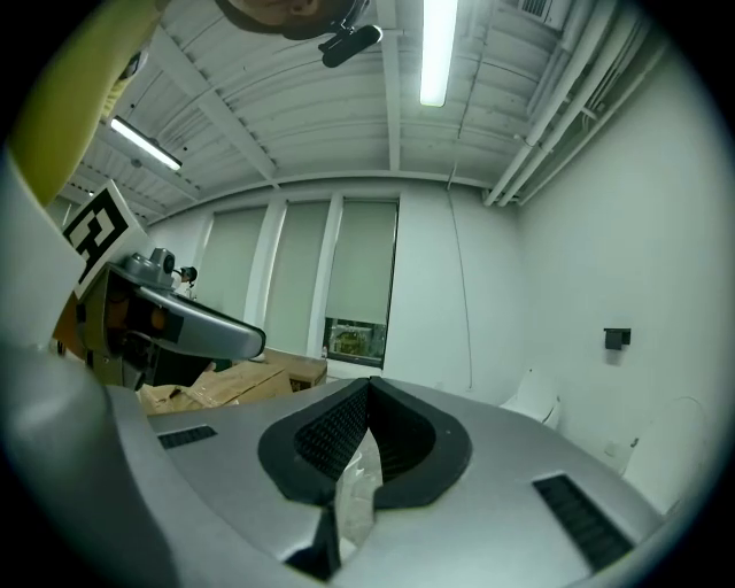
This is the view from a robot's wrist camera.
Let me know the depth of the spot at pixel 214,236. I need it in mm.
I'd say 2387 millimeters.
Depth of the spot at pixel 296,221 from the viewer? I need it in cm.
Roughly 221.2 centimeters.
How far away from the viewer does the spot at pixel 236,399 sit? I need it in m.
Maybe 0.513 meters.
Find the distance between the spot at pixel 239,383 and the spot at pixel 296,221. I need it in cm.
About 216.0 centimeters.
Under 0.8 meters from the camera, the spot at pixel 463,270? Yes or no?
No.
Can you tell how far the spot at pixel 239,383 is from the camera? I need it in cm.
62.7 centimeters or so.
